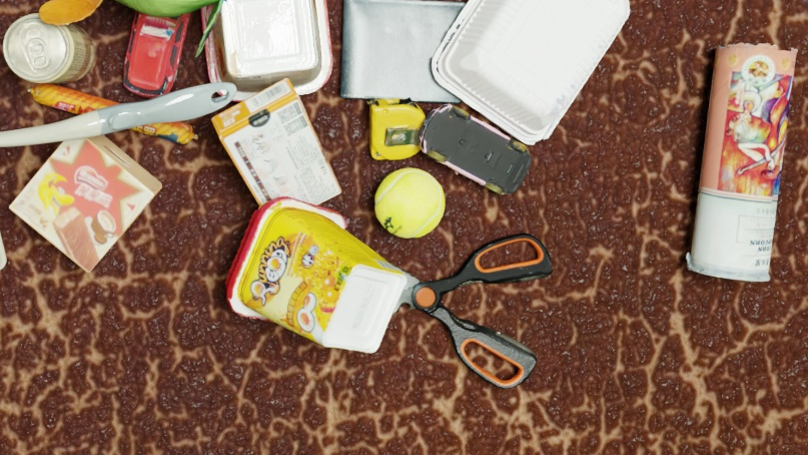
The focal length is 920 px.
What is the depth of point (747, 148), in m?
0.82
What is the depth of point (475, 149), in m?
0.84
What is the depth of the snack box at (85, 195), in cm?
84.0
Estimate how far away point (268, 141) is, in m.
0.81
